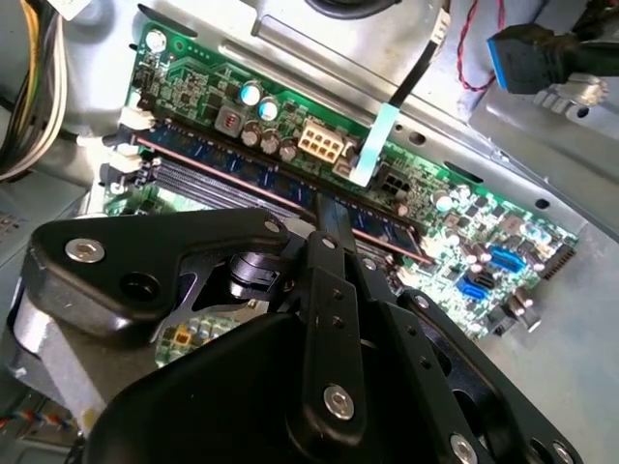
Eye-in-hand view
Prompt: From the point at (463, 203), how far is the point at (141, 137), in millimetres? Spell it out.
Response: One hundred fifty-eight millimetres

Prompt: What distance separates the point at (175, 115) from the camera, in millimetres? Spell it out.
Response: One hundred seventy-two millimetres

Prompt: How far into the scene is the point at (467, 195), counting from the camera, in millimetres? Spell it out.
Response: One hundred ninety-six millimetres

Prompt: Range to the point at (141, 137), in millimetres? Spell it out.
Response: One hundred fifty-three millimetres

Prompt: the depth at the point at (269, 353), in millimetres? Spell it out.
Response: Seventy-six millimetres

